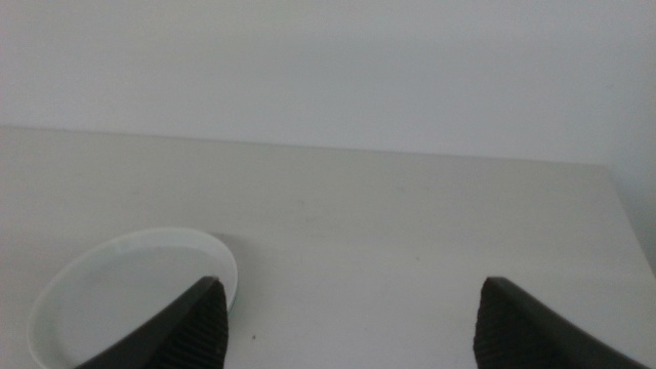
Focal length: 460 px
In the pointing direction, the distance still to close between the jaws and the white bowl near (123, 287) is 30.4 cm.
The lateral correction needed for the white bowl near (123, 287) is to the left.
